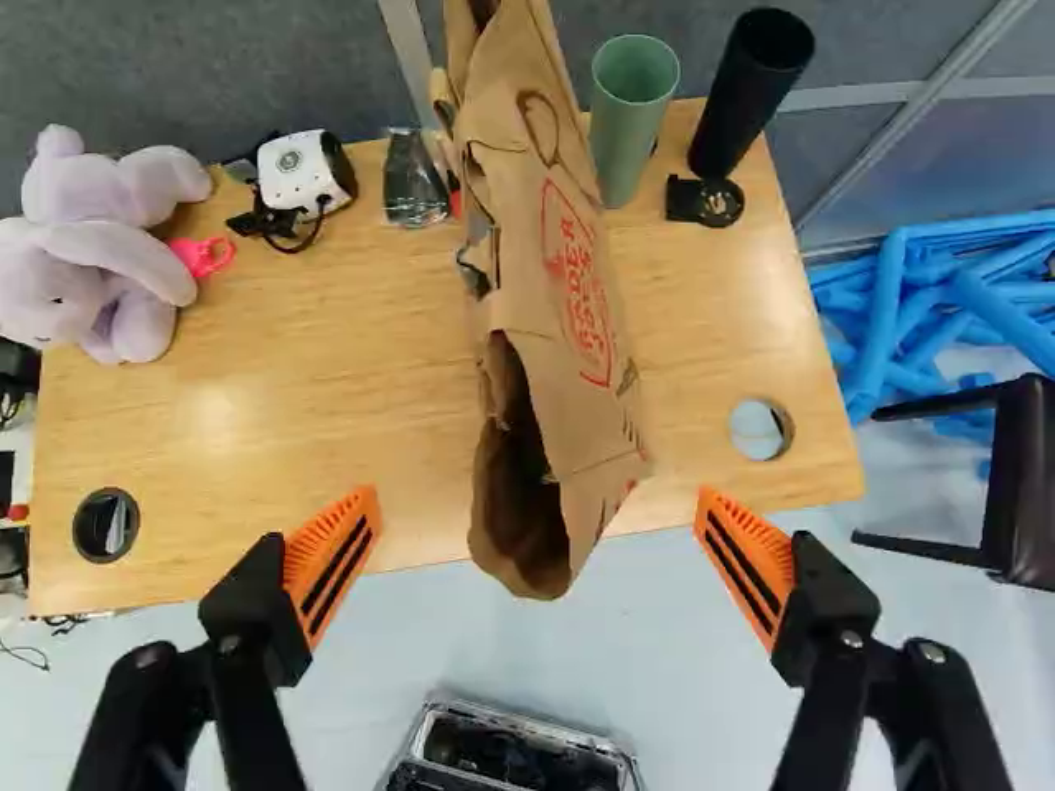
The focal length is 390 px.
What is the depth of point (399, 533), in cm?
47.5
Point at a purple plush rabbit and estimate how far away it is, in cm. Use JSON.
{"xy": [101, 249], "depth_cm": 39.6}
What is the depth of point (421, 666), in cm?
109.5
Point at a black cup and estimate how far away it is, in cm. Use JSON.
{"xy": [749, 89], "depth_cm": 41.8}
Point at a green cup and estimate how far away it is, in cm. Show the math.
Pixel: (633, 114)
Edges: (591, 120), (662, 123)
Size in the image = sqrt((662 - 591)**2 + (123 - 120)**2) = 71 px
Physical size ~ 7.5 cm
Distance = focal length * physical size / size in the image = 390 * 7.5 / 71 = 41.2 cm
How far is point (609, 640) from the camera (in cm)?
109.6
